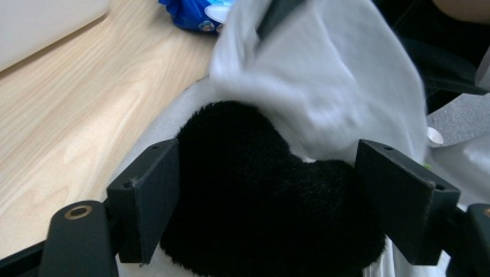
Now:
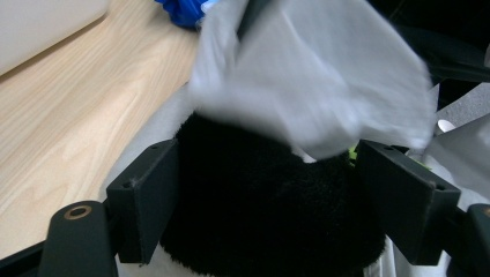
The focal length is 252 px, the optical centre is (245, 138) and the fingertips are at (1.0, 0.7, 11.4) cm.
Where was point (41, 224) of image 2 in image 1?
[41, 227]
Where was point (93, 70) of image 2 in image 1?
[94, 70]
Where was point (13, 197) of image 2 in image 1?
[12, 200]
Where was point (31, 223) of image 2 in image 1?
[31, 226]
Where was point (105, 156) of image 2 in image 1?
[107, 159]
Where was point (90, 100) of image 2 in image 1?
[92, 101]
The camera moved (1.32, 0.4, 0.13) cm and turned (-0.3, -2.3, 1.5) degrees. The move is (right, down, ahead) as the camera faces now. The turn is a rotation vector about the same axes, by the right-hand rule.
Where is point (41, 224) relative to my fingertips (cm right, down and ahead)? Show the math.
In image 1: (41, 227)
Lens distortion: small
Without the rotation = (41, 227) rotated by (0.3, 2.3, -1.5) degrees = (60, 228)
Parallax in x = 60 − 41 = 19 px
Pixels from centre = 60 − 245 = -185 px
Depth = (focal length × move right − pixels from centre × move ahead) / parallax = (252 × 1.32 − (-185) × 0.13) / 19 = (332.64 − (-24.05)) / 19 = 356.69 / 19 = 18.8 cm
Right of the camera ≈ -15.4 cm
Down from the camera ≈ 6.5 cm
Offset = (right, down, depth) − fingertips = (-15.4, 6.5, 18.8) − (1.0, 0.7, 11.4) = (-16.4, 5.8, 7.4) cm
Is that point where the fingertips would close? no
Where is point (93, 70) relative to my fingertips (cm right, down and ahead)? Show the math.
In image 1: (94, 70)
Lens distortion: small
Without the rotation = (94, 70) rotated by (0.3, 2.3, -1.5) degrees = (106, 74)
Parallax in x = 106 − 93 = 13 px
Pixels from centre = 106 − 245 = -139 px
Depth = (focal length × move right − pixels from centre × move ahead) / parallax = (252 × 1.32 − (-139) × 0.13) / 13 = (332.64 − (-18.07)) / 13 = 350.71 / 13 = 27.0 cm
Right of the camera ≈ -16.5 cm
Down from the camera ≈ -7.4 cm
Offset = (right, down, depth) − fingertips = (-16.5, -7.4, 27.0) − (1.0, 0.7, 11.4) = (-17.5, -8.1, 15.6) cm
Is that point where the fingertips would close? no
